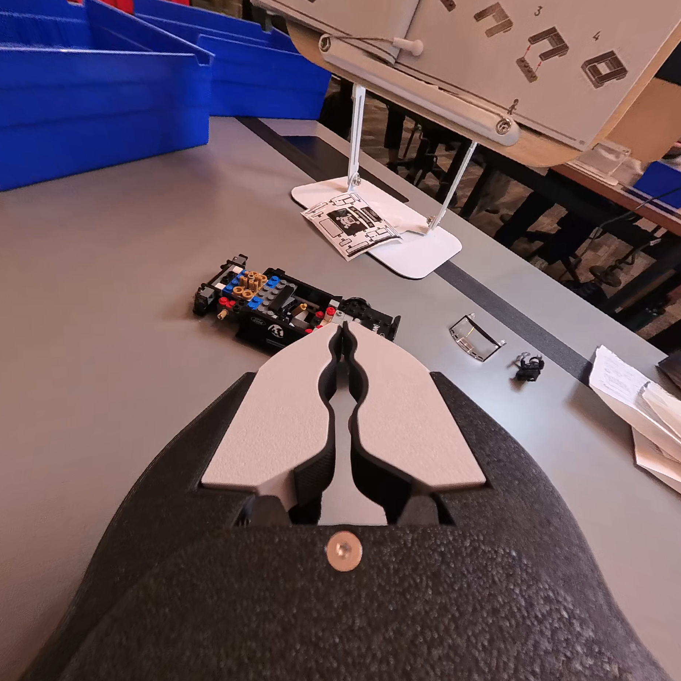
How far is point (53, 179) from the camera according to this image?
1.011ft

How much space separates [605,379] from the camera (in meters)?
0.303

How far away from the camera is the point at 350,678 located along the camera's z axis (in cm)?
3.7

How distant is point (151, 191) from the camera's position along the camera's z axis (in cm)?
33.7

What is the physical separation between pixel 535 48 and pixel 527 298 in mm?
259

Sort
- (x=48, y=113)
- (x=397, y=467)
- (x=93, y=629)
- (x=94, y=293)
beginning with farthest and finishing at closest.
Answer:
(x=48, y=113), (x=94, y=293), (x=397, y=467), (x=93, y=629)

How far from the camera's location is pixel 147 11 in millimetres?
527

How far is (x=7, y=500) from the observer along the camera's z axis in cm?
14.5

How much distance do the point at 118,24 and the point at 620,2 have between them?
0.564 metres

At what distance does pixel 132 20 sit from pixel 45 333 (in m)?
0.467

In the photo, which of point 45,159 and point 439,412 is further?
point 45,159

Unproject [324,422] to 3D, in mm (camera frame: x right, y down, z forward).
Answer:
(-4, 22, 78)

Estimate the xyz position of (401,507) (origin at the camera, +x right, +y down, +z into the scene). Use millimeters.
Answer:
(14, 39, 69)

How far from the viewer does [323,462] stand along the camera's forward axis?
0.228 feet

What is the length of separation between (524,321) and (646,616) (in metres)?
0.269

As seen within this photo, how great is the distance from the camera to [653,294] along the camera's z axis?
1394mm

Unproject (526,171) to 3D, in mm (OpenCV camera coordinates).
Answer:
(850, -764, 1340)

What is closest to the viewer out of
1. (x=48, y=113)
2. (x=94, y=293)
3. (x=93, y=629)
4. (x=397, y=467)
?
(x=93, y=629)

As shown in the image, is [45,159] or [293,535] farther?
[45,159]

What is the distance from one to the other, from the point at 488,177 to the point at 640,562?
194.8 cm

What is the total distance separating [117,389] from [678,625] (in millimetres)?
388

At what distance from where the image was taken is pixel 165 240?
291mm

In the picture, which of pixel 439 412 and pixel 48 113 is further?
pixel 48 113
